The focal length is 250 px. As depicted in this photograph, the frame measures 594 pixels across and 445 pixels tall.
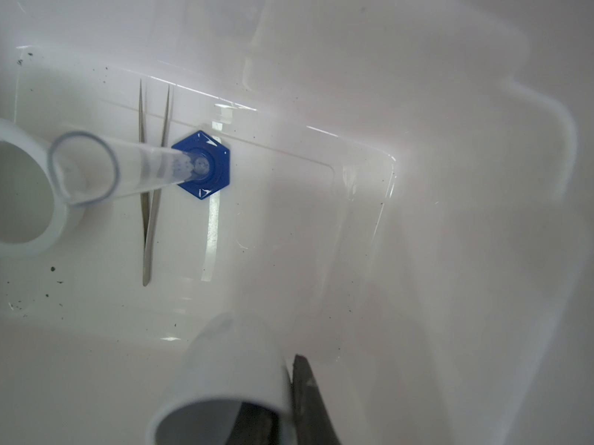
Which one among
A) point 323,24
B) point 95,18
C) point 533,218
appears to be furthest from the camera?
point 95,18

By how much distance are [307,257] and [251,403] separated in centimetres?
13.9

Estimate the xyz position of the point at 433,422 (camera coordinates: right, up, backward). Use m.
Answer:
(0.070, -0.097, -0.135)

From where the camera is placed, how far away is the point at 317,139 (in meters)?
0.187

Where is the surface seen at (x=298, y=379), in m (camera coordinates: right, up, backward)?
(0.000, -0.046, -0.079)

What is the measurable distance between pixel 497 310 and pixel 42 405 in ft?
0.812

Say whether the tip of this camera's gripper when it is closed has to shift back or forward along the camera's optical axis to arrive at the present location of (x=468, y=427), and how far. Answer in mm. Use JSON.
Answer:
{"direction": "forward", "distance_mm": 26}

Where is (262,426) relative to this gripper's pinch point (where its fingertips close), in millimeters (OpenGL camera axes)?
(-1, 3, 31)

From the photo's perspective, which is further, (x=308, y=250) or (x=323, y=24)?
(x=308, y=250)

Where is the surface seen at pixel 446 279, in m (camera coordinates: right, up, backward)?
(0.083, -0.030, -0.147)

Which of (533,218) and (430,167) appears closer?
(533,218)

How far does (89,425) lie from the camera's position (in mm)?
135

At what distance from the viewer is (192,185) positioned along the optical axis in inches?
6.87

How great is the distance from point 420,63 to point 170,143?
15.3cm

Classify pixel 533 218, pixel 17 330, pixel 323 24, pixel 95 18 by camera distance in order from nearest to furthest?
pixel 323 24, pixel 533 218, pixel 95 18, pixel 17 330

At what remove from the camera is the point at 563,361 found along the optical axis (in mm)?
99

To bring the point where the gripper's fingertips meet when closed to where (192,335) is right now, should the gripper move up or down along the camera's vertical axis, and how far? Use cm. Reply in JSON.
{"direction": "down", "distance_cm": 3.6}

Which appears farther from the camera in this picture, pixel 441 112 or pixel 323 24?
pixel 441 112

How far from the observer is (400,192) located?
196 millimetres

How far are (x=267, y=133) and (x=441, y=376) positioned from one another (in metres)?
0.172

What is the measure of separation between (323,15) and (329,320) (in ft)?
0.648

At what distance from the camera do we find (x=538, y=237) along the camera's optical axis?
112 millimetres

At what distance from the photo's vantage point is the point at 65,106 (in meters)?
0.153

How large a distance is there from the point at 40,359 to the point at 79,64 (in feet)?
0.604

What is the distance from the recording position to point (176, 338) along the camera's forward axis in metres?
0.197

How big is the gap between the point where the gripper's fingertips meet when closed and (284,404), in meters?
0.025

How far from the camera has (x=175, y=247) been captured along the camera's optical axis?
0.184 meters
